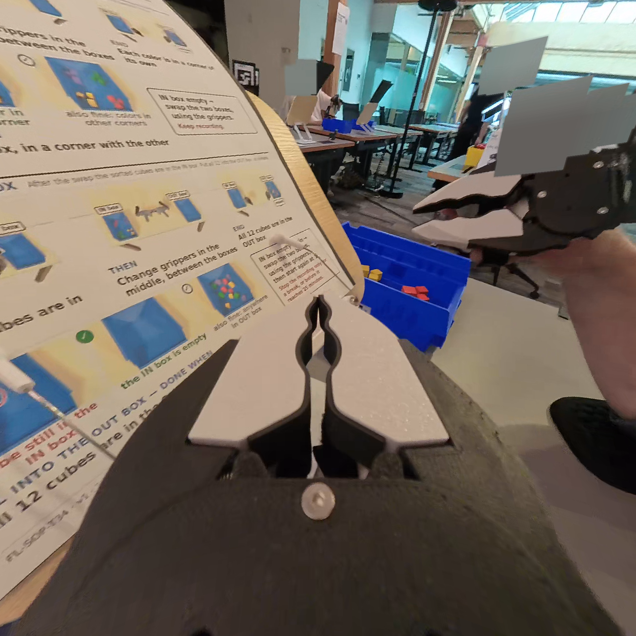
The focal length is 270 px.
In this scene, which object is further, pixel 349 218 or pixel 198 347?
pixel 349 218

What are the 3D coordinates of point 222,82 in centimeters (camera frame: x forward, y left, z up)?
(23.6, 8.4, 20.8)

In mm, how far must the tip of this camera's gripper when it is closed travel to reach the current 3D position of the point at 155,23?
274

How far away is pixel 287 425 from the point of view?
0.221 ft

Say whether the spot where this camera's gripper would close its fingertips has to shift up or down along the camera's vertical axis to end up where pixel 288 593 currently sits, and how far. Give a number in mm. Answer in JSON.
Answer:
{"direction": "down", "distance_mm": 51}

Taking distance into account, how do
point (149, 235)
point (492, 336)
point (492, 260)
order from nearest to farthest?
point (149, 235) → point (492, 260) → point (492, 336)

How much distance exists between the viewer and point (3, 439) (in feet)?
0.349

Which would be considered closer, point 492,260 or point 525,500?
point 525,500

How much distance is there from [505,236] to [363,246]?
1.357 ft

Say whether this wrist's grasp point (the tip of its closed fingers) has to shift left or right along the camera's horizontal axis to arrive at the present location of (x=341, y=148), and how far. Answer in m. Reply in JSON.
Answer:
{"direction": "right", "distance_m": 0.240}

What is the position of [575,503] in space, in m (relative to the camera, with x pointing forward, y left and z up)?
(0.300, -0.290, -0.209)

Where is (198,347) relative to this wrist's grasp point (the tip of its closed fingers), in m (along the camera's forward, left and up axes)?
(0.022, 0.074, -0.029)

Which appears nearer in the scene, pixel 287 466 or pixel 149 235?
pixel 149 235

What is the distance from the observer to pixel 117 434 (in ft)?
0.422

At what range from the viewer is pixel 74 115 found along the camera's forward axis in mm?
151

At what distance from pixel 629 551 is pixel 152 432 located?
46.1 centimetres

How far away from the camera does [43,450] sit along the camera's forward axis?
0.112 meters

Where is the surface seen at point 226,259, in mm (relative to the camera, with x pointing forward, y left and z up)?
(194, 66, 42)

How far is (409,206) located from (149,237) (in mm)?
4044

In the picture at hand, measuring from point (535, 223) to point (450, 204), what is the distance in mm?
73

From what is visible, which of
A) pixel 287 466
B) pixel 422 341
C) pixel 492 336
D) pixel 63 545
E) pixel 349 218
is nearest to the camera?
pixel 63 545

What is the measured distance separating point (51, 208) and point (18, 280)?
4.0 cm

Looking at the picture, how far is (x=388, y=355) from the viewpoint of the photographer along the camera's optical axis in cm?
8.7

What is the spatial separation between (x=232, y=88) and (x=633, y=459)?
0.612 meters

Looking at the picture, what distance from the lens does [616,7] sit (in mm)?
4159

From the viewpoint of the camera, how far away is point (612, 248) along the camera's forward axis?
9.39 inches

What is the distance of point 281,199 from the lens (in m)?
0.248
